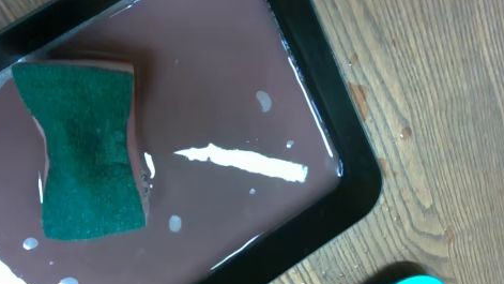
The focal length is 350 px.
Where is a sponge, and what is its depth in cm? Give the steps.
Pixel: (77, 94)
Edges: (71, 63), (86, 238)
Size in the image = sqrt((86 - 71)**2 + (238 - 63)**2) = 176 px
True size ~ 9.0 cm
Depth = focal length * true size / size in the image = 350 * 9.0 / 176 = 17.9 cm
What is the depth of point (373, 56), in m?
0.241
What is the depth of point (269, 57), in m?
0.214
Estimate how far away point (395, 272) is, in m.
0.318
